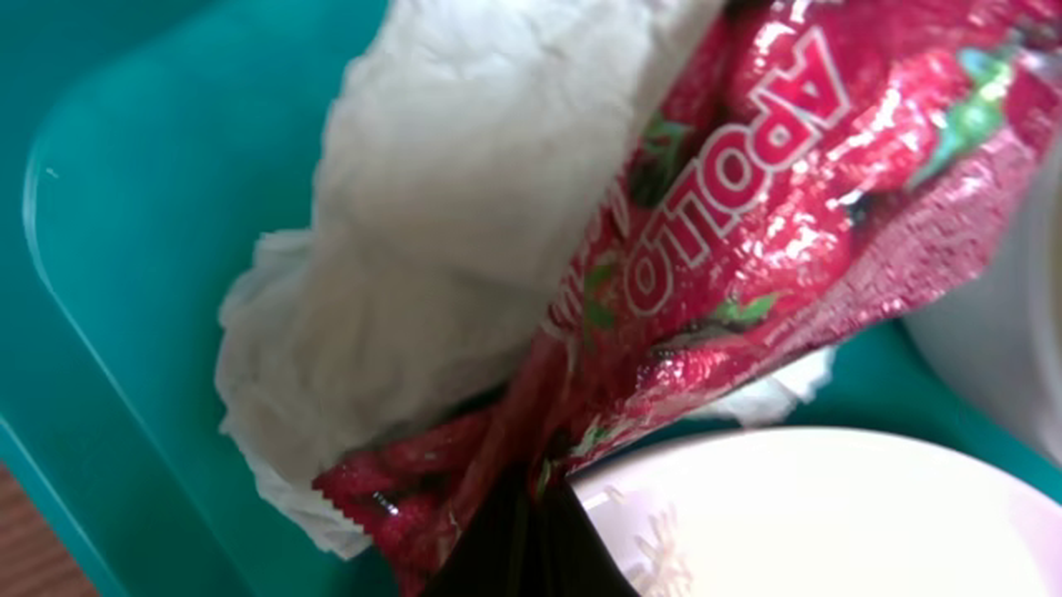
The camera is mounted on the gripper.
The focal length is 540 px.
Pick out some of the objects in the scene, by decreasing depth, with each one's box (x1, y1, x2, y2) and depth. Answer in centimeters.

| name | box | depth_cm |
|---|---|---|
| white plate | [576, 430, 1062, 597] | 12.1 |
| crumpled white napkin | [687, 347, 836, 428] | 11.8 |
| teal plastic tray | [0, 0, 1062, 597] | 11.1 |
| crumpled white napkin | [216, 0, 722, 557] | 9.8 |
| white cup | [906, 143, 1062, 464] | 8.6 |

